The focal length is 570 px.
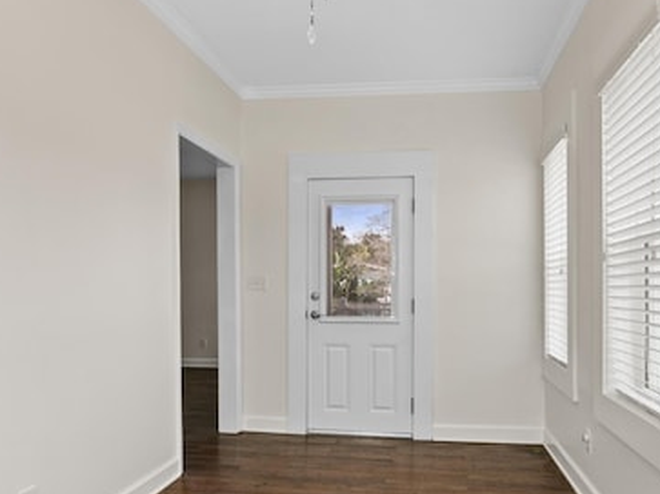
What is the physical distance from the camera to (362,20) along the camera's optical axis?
10.6 ft

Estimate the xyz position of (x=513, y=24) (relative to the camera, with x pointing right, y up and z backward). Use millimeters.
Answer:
(1050, 1260, -3206)

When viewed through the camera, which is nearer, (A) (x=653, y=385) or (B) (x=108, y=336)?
(A) (x=653, y=385)

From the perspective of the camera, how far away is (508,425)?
12.9 feet

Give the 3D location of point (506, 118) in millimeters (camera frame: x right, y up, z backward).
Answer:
(1281, 921, -4042)

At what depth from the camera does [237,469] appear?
11.4 ft

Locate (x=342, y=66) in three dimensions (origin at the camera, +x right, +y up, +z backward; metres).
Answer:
(0.10, 1.21, -3.89)

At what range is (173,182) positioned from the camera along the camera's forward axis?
10.9ft

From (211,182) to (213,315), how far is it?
1752 millimetres

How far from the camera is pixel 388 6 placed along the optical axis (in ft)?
10.1

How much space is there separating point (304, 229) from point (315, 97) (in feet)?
3.27

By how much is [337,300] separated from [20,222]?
2425mm

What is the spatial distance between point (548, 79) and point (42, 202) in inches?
122

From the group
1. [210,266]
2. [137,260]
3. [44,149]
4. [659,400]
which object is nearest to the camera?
[659,400]

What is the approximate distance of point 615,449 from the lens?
234 centimetres

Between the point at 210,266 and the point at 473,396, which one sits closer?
the point at 473,396

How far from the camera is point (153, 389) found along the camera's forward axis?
10.2 feet

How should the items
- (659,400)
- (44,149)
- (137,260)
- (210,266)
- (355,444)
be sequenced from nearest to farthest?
1. (659,400)
2. (44,149)
3. (137,260)
4. (355,444)
5. (210,266)

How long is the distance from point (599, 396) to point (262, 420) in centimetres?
259

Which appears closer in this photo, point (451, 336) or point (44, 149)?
point (44, 149)

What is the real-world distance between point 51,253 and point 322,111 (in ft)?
8.09

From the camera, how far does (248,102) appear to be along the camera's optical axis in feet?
14.6

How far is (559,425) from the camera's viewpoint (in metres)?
3.43
